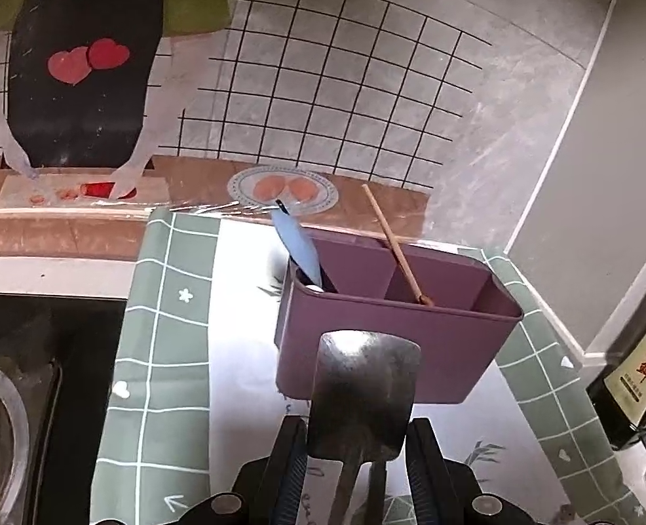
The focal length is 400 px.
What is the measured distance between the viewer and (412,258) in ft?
1.120

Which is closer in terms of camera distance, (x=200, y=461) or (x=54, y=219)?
(x=200, y=461)

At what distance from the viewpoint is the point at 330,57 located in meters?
0.351

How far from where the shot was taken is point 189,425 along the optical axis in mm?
260

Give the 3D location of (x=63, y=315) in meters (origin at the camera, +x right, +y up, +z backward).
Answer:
(-0.241, -0.040, -0.316)

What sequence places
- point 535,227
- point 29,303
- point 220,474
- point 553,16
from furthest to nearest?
1. point 535,227
2. point 553,16
3. point 29,303
4. point 220,474

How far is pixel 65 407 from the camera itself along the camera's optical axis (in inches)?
9.44

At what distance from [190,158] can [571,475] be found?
1.587ft

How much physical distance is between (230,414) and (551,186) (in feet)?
1.481

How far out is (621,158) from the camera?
0.343 metres

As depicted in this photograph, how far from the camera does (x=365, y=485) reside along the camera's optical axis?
0.254 meters

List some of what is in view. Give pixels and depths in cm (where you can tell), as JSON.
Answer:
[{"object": "metal spatula", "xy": [363, 396], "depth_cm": 10.9}, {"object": "purple utensil holder", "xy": [392, 331]}, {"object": "wooden chopstick", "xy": [396, 249], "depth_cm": 32.8}, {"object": "blue utensil", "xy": [297, 252], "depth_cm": 27.4}]

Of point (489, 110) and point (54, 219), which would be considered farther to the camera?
point (489, 110)

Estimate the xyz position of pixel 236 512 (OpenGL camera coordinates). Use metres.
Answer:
(-0.018, -0.049, -0.068)

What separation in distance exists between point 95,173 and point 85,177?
0.013 meters

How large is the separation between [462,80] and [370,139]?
0.392 ft

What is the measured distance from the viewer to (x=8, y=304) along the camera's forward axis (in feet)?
1.004

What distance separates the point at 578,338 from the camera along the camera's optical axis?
0.381 metres
